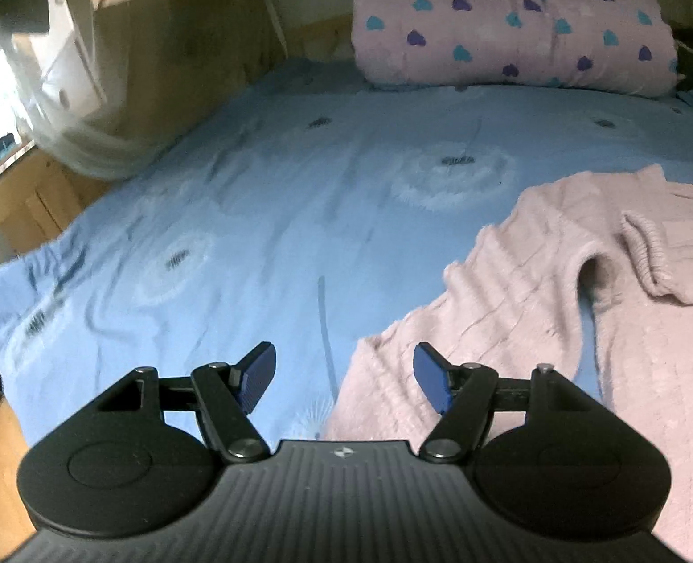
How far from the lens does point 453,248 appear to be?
11.54 inches

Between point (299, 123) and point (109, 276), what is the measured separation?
20.80 inches

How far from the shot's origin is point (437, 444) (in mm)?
62

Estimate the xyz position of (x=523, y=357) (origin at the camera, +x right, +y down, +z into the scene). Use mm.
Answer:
(114, 49, 189)

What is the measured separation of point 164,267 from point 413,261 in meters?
0.337

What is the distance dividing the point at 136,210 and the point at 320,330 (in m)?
0.570

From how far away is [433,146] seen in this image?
45.6 centimetres

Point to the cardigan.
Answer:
(547,304)

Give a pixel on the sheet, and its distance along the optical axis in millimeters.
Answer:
(257, 206), 457 millimeters

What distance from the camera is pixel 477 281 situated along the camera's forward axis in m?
0.232

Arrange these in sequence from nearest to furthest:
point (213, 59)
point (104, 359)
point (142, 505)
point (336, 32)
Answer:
1. point (142, 505)
2. point (104, 359)
3. point (213, 59)
4. point (336, 32)

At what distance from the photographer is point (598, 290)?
0.195 m

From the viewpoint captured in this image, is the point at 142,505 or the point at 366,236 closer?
the point at 142,505

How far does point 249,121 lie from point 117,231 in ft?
1.607

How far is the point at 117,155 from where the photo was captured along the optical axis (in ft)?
2.187

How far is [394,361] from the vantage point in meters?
0.217

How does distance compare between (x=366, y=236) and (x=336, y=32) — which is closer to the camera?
(x=366, y=236)

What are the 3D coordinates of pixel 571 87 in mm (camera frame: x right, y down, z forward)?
(544, -465, 567)

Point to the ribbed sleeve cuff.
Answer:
(649,255)

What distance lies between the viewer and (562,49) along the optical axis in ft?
1.606
